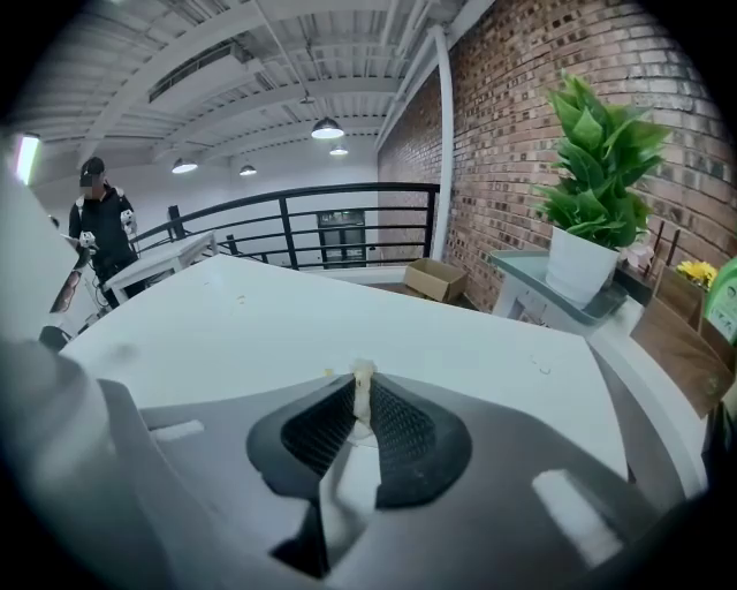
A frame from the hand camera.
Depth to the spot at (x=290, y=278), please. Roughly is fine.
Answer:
About 28cm.
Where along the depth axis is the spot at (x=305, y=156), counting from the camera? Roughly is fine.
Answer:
Approximately 455cm.
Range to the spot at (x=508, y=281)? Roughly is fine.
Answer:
About 32cm from the camera.
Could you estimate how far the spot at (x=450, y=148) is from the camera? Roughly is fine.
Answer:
It's roughly 105cm from the lens.
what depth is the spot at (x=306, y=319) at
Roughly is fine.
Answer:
18cm from the camera.
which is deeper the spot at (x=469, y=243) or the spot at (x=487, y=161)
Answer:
The spot at (x=469, y=243) is deeper.
